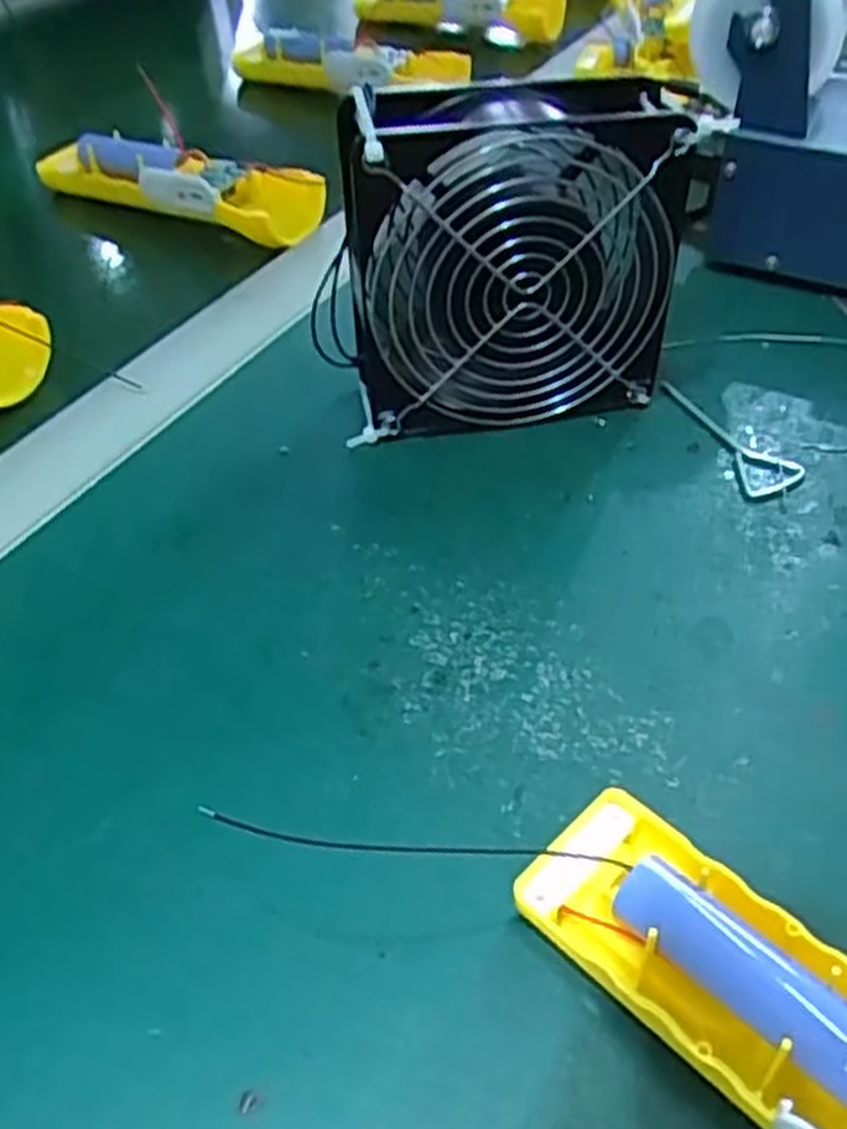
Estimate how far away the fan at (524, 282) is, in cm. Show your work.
Edges: (337, 123), (731, 123)
True span: about 15.1 cm
Span in pixels = 731 - 337 = 394 px
Focal length: about 950 px
Depth = focal length * true span / span in pixels = 950 * 15.1 / 394 = 36.4 cm
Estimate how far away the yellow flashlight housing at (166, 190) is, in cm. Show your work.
Edges: (37, 163), (324, 215)
True span: about 15.5 cm
Span in pixels = sqrt((324 - 37)^2 + (215 - 163)^2) = 292 px
Depth = focal length * true span / span in pixels = 950 * 15.5 / 292 = 50.4 cm
